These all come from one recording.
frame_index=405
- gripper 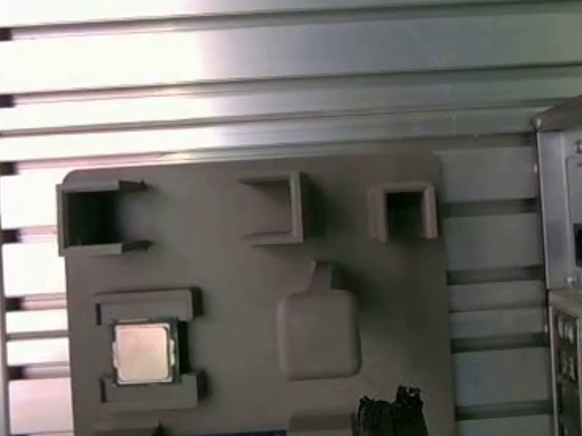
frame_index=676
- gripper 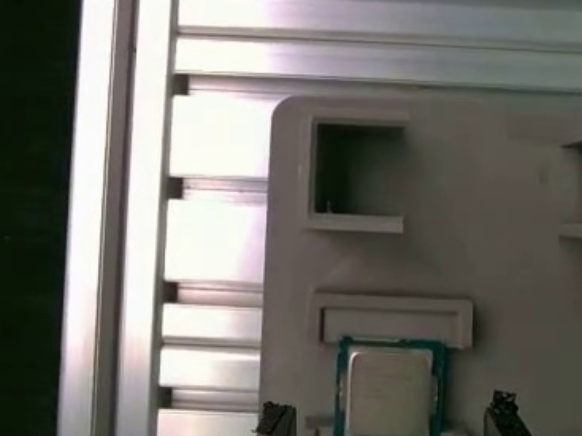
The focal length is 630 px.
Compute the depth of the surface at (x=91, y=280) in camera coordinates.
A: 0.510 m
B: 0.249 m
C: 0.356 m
B

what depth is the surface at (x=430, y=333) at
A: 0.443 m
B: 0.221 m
B

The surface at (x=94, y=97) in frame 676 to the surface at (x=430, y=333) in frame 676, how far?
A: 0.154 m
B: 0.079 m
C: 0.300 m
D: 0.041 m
A

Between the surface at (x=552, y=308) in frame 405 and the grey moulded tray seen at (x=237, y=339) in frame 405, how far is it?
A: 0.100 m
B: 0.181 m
B

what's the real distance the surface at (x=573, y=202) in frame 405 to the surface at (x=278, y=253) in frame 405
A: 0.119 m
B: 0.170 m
B

